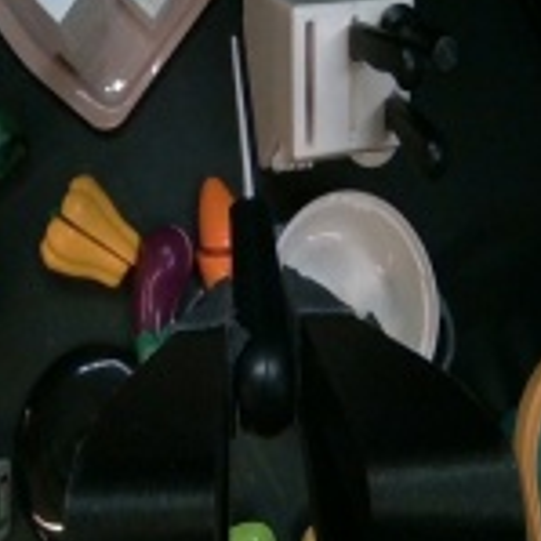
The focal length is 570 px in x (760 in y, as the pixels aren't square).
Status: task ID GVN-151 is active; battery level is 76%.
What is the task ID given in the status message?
The task ID is GVN-151.
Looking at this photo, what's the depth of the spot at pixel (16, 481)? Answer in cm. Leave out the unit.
38.5
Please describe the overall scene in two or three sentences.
A black gripper is holding a dark-handled utensil with a thin blade above a dark surface. Around it are a white round container, a white block with black handles, a pinkish tray, and what appear to be toy vegetables in yellow, purple and orange. The image is dim and somewhat blurry.
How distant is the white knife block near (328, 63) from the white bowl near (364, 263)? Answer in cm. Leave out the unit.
14.8
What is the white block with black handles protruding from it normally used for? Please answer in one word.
Storage
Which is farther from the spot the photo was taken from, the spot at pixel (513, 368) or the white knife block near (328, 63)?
spot at pixel (513, 368)
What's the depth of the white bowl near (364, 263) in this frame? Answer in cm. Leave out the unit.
44.0
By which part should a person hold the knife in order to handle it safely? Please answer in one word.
Handle
